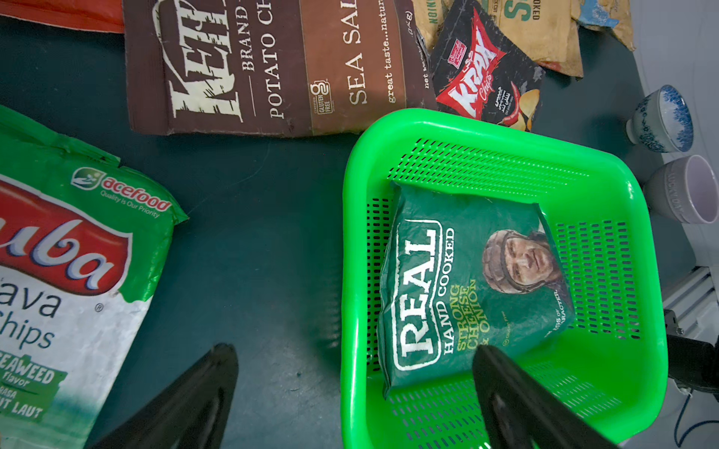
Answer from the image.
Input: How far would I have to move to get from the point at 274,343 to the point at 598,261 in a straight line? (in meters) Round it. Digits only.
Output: 0.40
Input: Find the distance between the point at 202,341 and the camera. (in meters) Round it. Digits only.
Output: 0.21
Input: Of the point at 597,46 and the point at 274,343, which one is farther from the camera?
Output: point at 597,46
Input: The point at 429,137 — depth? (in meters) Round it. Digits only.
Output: 0.21
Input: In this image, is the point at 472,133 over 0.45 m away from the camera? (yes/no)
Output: no
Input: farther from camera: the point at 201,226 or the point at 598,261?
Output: point at 598,261
